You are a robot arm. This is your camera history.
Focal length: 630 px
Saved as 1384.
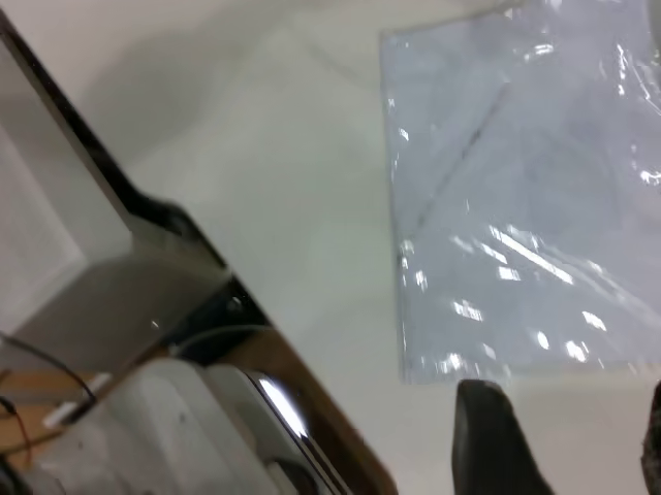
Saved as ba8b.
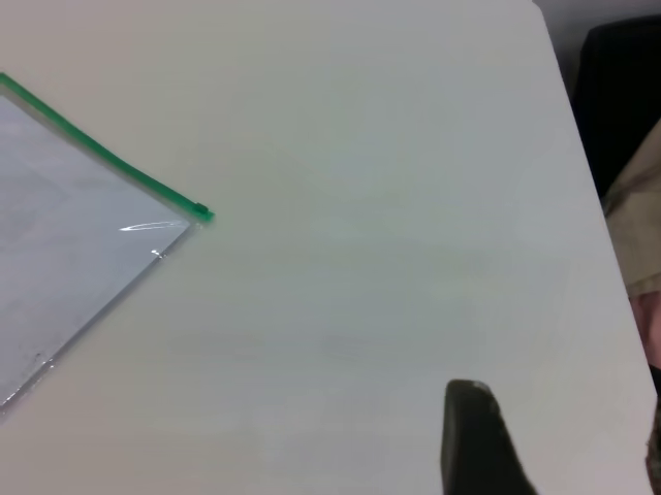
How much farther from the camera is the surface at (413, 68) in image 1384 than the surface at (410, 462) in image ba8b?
8.4 centimetres
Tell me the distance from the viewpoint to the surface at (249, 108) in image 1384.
approximately 58.6 centimetres
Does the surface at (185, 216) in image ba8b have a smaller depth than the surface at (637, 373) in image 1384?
no
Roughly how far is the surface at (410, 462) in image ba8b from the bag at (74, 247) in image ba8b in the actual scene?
approximately 31.8 centimetres
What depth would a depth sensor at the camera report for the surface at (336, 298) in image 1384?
approximately 52.0 centimetres
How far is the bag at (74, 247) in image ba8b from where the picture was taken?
approximately 52.3 centimetres
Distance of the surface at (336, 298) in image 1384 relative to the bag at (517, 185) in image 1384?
approximately 16.9 centimetres
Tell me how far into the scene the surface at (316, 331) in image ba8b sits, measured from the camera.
approximately 49.6 centimetres
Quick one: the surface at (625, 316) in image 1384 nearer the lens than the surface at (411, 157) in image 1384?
yes
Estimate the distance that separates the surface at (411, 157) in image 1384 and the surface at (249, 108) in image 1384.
approximately 16.2 centimetres
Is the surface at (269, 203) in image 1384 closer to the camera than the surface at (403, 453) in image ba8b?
no
